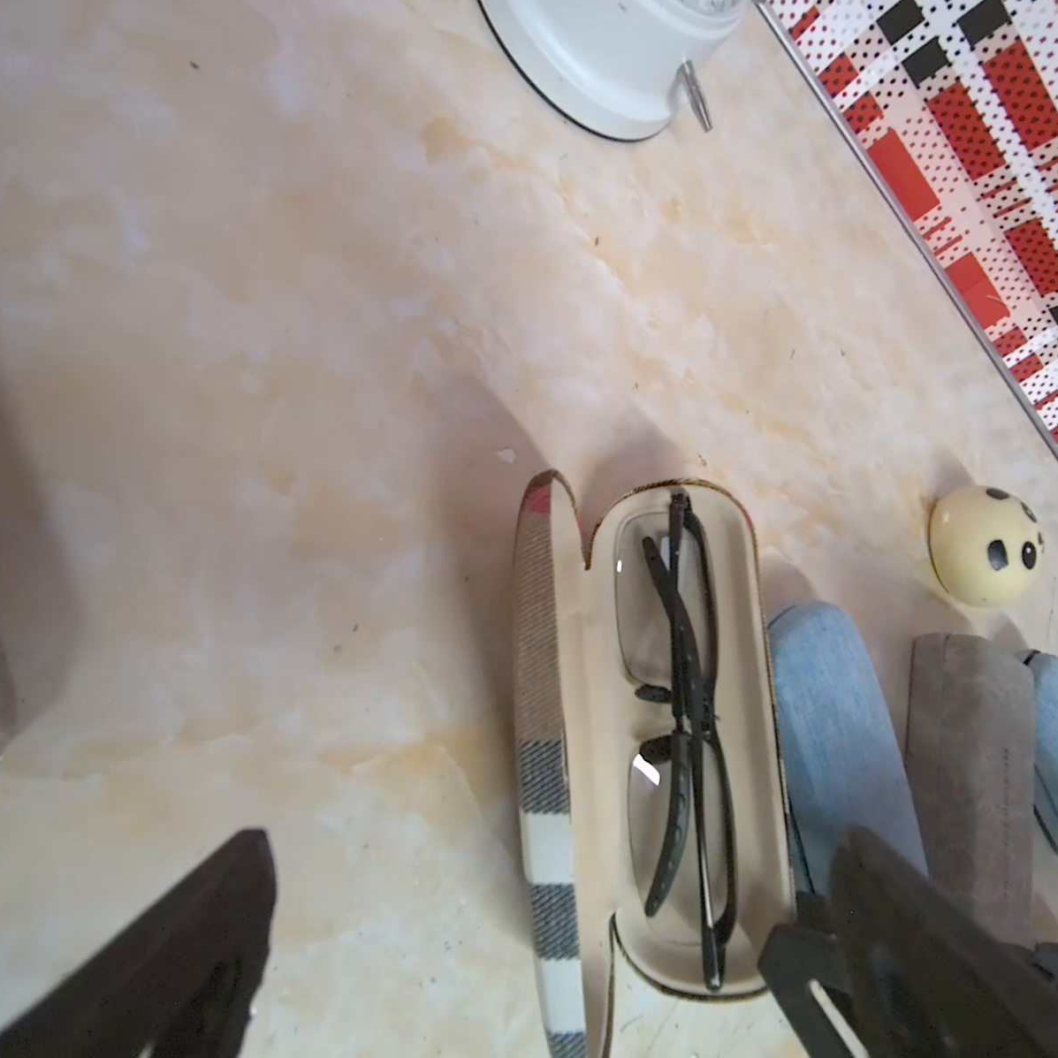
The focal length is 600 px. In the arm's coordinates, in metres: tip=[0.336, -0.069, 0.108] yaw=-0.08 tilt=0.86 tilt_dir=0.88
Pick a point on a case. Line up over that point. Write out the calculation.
Case: pixel (541, 712)
Where the gripper would land: (367, 766)
Offset right in the picture ≈ 0.029 m
Offset up in the picture ≈ 0.016 m
Picture right, in the arm's axes = (cos(yaw), sin(yaw)) = (cos(-0.08), sin(-0.08)) = (0.997, -0.080)
Picture up, in the arm's axes = (-sin(yaw), cos(yaw)) = (0.080, 0.997)
Move = offset right × picture right + offset up × picture up = 0.029 × (0.997, -0.080) + 0.016 × (0.080, 0.997) = (0.030, 0.014) m
Goal = tip + move = (0.336, -0.069) + (0.030, 0.014) = (0.366, -0.055) m
Length of the move = √(0.030² + 0.014²) = 0.033 m
Lined up before the move (within 0.02 m)? 0.033 ≥ 0.02, so no
